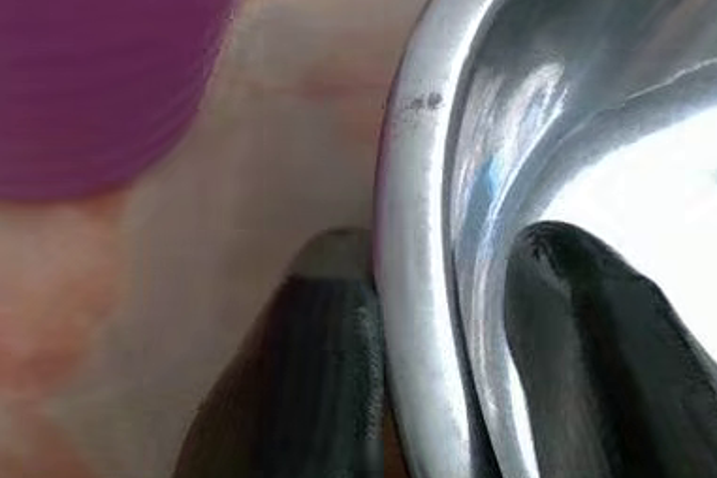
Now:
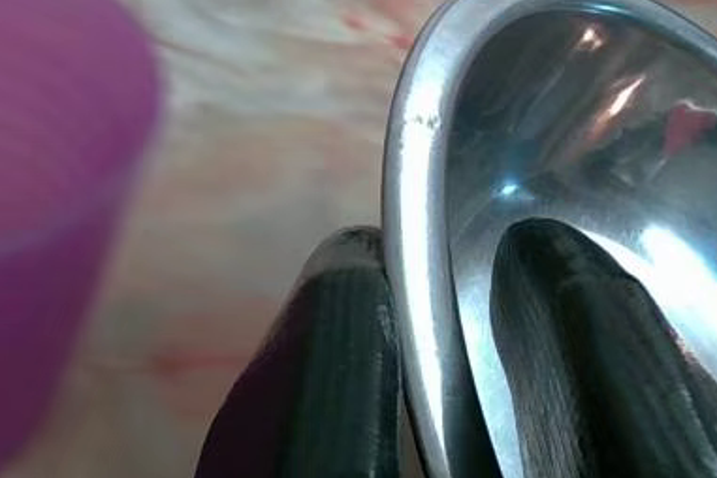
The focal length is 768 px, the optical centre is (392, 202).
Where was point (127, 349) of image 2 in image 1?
[276, 69]
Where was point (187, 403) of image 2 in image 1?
[344, 133]
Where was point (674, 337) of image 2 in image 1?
on the gripper
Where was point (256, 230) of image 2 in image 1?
out of view
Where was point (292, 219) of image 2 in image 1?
out of view
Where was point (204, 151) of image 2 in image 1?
out of view
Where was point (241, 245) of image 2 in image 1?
out of view
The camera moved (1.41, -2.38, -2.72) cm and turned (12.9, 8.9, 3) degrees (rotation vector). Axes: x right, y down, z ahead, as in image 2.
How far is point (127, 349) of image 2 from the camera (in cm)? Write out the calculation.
Match in image 1: (276, 69)
Lens distortion: small
Without the rotation = (276, 69) rotated by (-12.9, -8.9, -3) degrees = (149, 251)
Shift in y = 251 - 349 = -98 px
Pixels from centre = 251 - 202 = 49 px
Depth = (focal length · move down - pixels from centre · move ahead) / shift = (768 · (-2.38) - 49 · (-2.72)) / (-98) = (-1827.84 - (-133.28)) / (-98) = -1694.56 / (-98) = 17.3 cm
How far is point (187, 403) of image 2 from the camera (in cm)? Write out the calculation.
Match in image 1: (344, 133)
Lens distortion: small
Without the rotation = (344, 133) rotated by (-12.9, -8.9, -3) degrees = (222, 313)
Shift in y = 313 - 403 = -90 px
Pixels from centre = 313 - 202 = 111 px
Depth = (focal length · move down - pixels from centre · move ahead) / shift = (768 · (-2.38) - 111 · (-2.72)) / (-90) = (-1827.84 - (-301.92)) / (-90) = -1525.92 / (-90) = 17.0 cm
